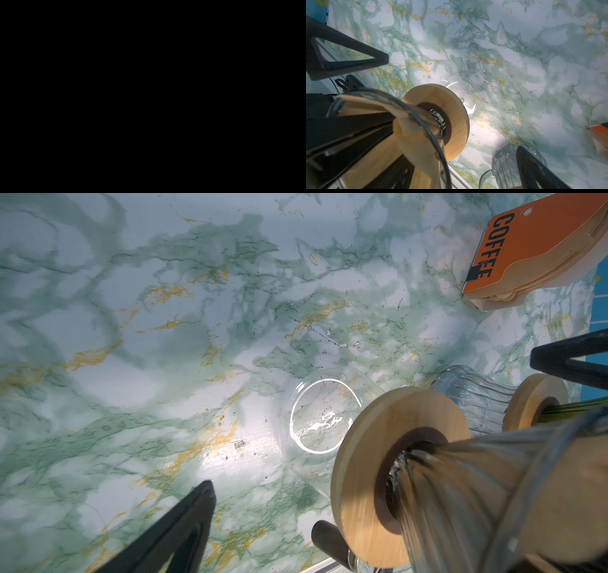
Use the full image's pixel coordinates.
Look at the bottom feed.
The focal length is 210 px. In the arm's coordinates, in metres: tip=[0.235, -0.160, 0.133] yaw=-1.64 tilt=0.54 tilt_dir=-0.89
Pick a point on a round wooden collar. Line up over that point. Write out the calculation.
Round wooden collar: at (362, 472)
Spot straight below the gripper: (262, 412)
Gap right in the picture ≈ 0.028 m
Gap up in the picture ≈ -0.001 m
Picture right, in the arm's axes = (cos(yaw), sin(yaw)) = (cos(-1.64), sin(-1.64)) = (-0.069, -0.998)
Picture up, in the arm's axes = (-sin(yaw), cos(yaw)) = (0.998, -0.069)
Move = gap right · picture right + gap up · picture up = 0.028 · (-0.069, -0.998) + (-0.001) · (0.998, -0.069) = (-0.003, -0.028) m
Target = tip + move = (0.235, -0.160) + (-0.003, -0.028) = (0.232, -0.188) m
Distance to move = √((-0.003)² + (-0.028)²) = 0.028 m
Already lined up (within 0.02 m)? 0.028 ≥ 0.02, so no
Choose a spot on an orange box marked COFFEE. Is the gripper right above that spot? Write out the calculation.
Orange box marked COFFEE: at (533, 249)
Spot straight below the gripper: (262, 412)
Gap right in the picture ≈ 0.291 m
Gap up in the picture ≈ 0.160 m
Picture right, in the arm's axes = (cos(yaw), sin(yaw)) = (cos(-1.64), sin(-1.64)) = (-0.069, -0.998)
Picture up, in the arm's axes = (-sin(yaw), cos(yaw)) = (0.998, -0.069)
Move = gap right · picture right + gap up · picture up = 0.291 · (-0.069, -0.998) + 0.160 · (0.998, -0.069) = (0.140, -0.301) m
Target = tip + move = (0.235, -0.160) + (0.140, -0.301) = (0.375, -0.461) m
Distance to move = √(0.140² + (-0.301)²) = 0.332 m
Lined up (within 0.02 m)? 0.332 ≥ 0.02, so no
